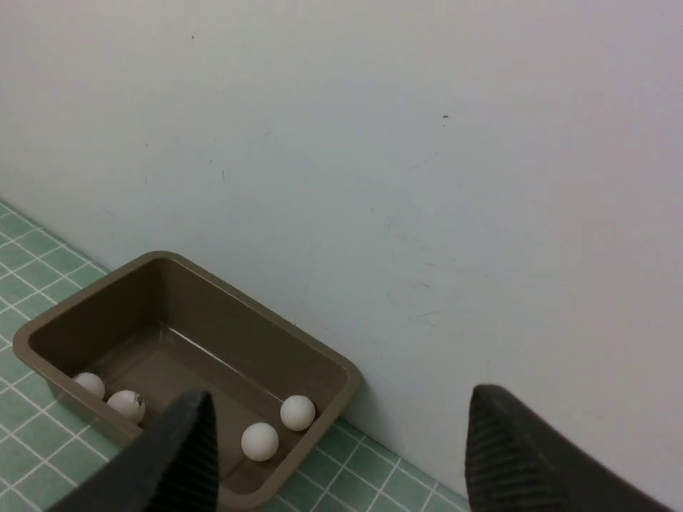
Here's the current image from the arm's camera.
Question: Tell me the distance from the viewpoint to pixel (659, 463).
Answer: 59 centimeters

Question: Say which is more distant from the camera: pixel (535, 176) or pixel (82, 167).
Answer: pixel (82, 167)

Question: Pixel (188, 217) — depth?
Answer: 75 centimeters

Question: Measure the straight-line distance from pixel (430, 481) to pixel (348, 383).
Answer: 16 centimeters

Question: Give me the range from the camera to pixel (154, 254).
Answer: 77 centimeters

